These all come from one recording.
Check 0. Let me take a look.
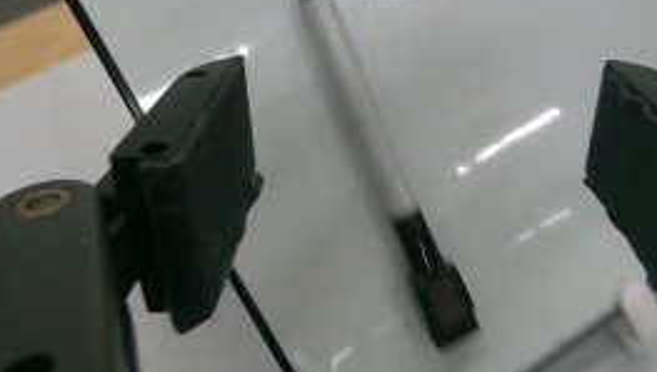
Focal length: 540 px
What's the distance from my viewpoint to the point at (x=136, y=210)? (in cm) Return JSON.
{"answer_cm": 8.3}
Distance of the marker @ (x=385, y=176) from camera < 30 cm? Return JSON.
{"answer": true}
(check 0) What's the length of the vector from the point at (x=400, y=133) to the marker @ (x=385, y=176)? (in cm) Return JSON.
{"answer_cm": 1.4}
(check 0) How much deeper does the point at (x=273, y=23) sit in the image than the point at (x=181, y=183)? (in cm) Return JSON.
{"answer_cm": 8.3}
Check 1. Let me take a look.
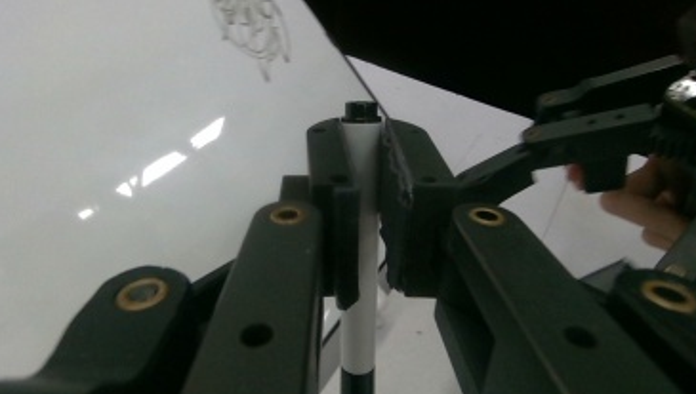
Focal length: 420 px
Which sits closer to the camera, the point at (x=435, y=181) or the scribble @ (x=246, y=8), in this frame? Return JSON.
{"answer": "point at (x=435, y=181)"}
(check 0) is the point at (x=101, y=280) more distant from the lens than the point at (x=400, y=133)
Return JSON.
{"answer": false}
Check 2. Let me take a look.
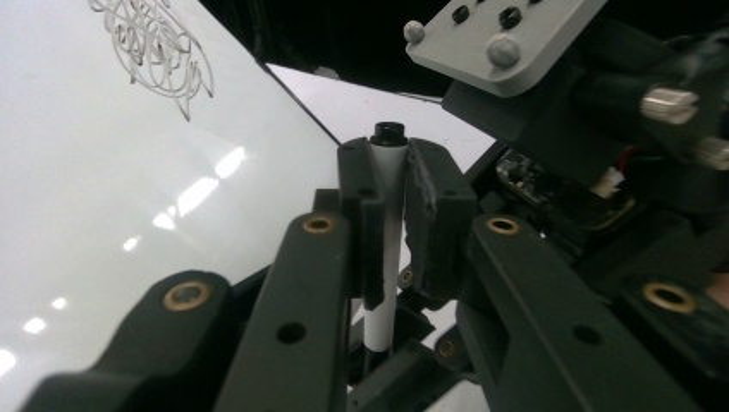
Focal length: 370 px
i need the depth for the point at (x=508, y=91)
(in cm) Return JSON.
{"answer_cm": 8.5}
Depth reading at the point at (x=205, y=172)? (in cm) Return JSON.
{"answer_cm": 22.0}
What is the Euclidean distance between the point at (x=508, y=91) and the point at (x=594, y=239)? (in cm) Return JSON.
{"answer_cm": 4.7}
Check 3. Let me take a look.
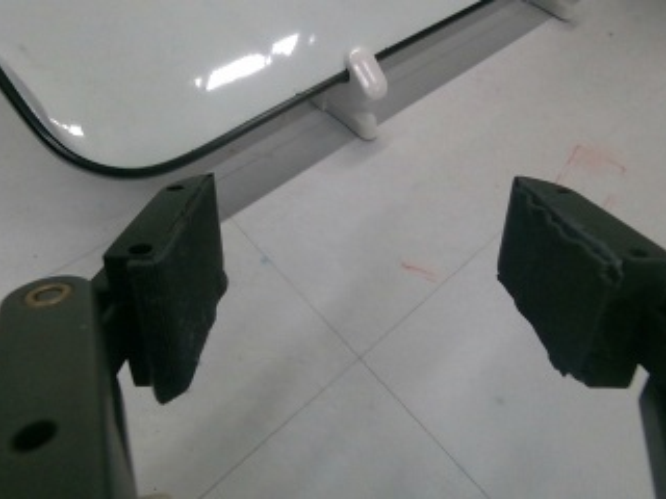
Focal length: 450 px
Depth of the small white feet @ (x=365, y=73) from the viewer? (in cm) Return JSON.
{"answer_cm": 18.0}
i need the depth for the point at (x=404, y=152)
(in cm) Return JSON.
{"answer_cm": 20.5}
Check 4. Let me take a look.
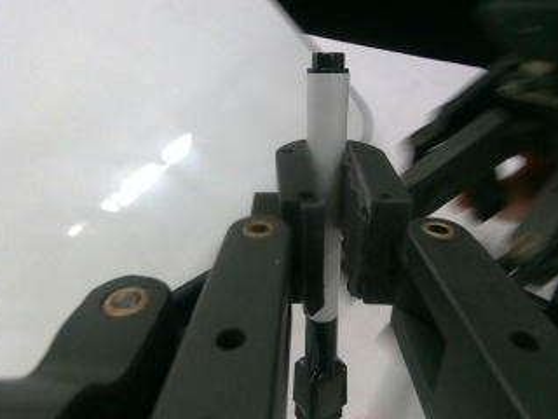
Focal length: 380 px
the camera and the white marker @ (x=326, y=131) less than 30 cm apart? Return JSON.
{"answer": true}
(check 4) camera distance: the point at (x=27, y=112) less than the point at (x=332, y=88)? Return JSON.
{"answer": false}
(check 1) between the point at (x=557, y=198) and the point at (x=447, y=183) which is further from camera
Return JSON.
{"answer": "point at (x=557, y=198)"}
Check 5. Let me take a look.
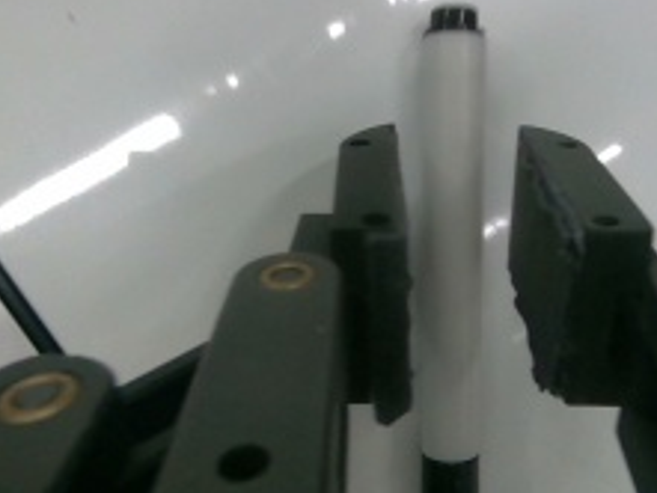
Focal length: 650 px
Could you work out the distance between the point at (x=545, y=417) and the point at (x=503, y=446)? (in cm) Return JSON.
{"answer_cm": 1.0}
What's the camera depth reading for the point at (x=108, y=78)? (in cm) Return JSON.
{"answer_cm": 10.5}
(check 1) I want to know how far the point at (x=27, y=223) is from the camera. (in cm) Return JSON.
{"answer_cm": 17.0}
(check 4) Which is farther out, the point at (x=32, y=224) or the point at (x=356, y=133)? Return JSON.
{"answer": "point at (x=356, y=133)"}
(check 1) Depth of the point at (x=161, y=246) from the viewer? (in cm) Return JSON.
{"answer_cm": 19.9}
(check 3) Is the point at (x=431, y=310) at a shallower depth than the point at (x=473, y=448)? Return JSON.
{"answer": false}
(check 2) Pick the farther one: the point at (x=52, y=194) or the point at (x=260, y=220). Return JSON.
{"answer": "point at (x=260, y=220)"}
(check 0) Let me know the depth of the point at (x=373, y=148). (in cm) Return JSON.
{"answer_cm": 16.9}
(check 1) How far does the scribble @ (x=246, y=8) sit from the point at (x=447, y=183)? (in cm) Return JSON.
{"answer_cm": 23.4}
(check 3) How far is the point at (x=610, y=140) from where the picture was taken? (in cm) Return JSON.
{"answer_cm": 22.2}
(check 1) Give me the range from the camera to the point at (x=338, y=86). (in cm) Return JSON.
{"answer_cm": 29.4}
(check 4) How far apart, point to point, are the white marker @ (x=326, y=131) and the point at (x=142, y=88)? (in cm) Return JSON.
{"answer_cm": 15.9}
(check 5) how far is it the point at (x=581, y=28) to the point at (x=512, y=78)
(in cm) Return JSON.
{"answer_cm": 1.7}
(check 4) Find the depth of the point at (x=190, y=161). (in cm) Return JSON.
{"answer_cm": 22.3}
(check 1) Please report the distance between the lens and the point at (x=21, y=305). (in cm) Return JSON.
{"answer_cm": 16.2}
